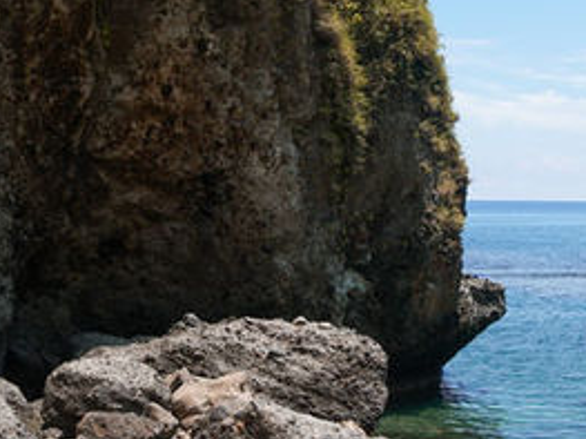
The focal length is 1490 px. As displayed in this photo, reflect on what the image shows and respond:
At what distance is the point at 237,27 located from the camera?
19313 mm

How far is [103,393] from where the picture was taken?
14.6 meters

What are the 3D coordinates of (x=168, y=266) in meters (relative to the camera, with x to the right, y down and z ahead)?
(-1.57, 0.62, 20.61)

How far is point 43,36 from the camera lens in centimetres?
1826

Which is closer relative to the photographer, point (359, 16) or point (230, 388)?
point (230, 388)

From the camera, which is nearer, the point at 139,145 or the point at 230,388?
the point at 230,388

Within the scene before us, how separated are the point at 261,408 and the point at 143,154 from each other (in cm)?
893

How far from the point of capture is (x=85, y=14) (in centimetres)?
1871

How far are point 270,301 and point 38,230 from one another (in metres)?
3.10

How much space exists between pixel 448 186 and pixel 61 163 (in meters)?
6.96

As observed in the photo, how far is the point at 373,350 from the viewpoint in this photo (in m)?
17.8

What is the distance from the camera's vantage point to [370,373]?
17.6 metres

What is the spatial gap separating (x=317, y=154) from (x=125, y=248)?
280 centimetres

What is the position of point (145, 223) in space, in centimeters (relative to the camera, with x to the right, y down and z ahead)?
(-183, 6, 2031)

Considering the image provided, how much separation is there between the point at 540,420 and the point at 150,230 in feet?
21.4

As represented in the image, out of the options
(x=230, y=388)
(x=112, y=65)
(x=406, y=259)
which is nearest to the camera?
(x=230, y=388)

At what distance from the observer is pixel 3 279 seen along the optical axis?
61.0 ft

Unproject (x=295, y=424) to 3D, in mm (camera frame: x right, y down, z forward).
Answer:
(42, 1489, 11115)

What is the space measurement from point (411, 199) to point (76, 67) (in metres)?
5.91

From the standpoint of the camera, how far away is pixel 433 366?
2493cm

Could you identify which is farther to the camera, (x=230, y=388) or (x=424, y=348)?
(x=424, y=348)

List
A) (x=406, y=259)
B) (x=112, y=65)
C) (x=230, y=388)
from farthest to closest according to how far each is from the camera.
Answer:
(x=406, y=259) > (x=112, y=65) > (x=230, y=388)

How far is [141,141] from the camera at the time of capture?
19.6 meters
